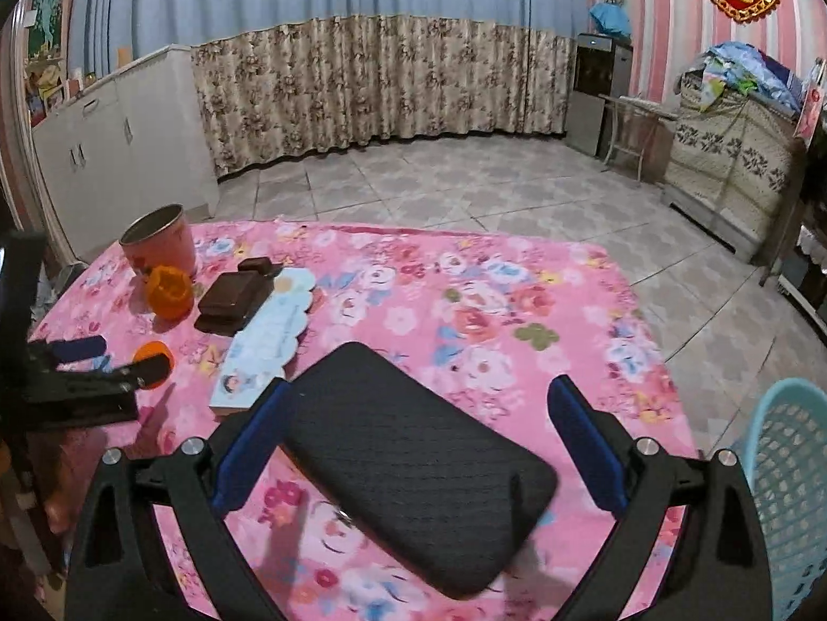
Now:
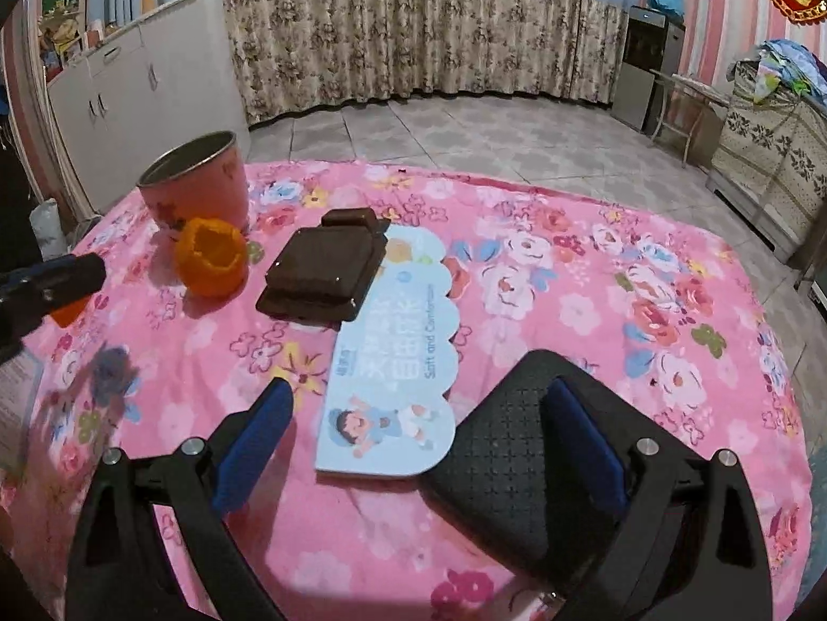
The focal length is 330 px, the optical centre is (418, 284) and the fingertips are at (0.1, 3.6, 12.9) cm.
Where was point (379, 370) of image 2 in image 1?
[252, 355]
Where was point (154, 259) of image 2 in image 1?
[132, 296]
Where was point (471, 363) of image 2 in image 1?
[311, 352]
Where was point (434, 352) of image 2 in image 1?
[284, 344]
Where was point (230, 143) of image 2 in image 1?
[180, 214]
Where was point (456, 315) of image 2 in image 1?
[305, 322]
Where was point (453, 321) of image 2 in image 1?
[302, 326]
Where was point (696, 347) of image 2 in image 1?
[515, 342]
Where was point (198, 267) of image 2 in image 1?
[161, 298]
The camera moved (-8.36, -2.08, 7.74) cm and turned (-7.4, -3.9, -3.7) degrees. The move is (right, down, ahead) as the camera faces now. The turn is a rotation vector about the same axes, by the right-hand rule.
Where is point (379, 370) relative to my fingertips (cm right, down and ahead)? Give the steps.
Same point in image 1: (252, 355)
Lens distortion: too large to triangulate
Depth ≈ 13.0 cm
Right of the camera = (x - centre x) × depth / focal length = (379 - 418) × 13.0 / 330 = -1.5 cm
Down from the camera = (y - centre y) × depth / focal length = (370 - 284) × 13.0 / 330 = 3.4 cm
Offset = (right, down, depth) - fingertips = (-1.5, 3.4, 13.0) - (0.1, 3.6, 12.9) = (-1.6, -0.2, 0.1) cm
Between the fingers? yes
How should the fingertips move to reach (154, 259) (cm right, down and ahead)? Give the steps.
Same point in image 1: (132, 296)
Lens distortion: too large to triangulate
Depth ≈ 20.0 cm
Right of the camera ≈ -21.2 cm
Down from the camera ≈ -2.0 cm
Offset = (right, down, depth) - fingertips = (-21.2, -2.0, 20.0) - (0.1, 3.6, 12.9) = (-21.3, -5.6, 7.1) cm
Between the fingers? no
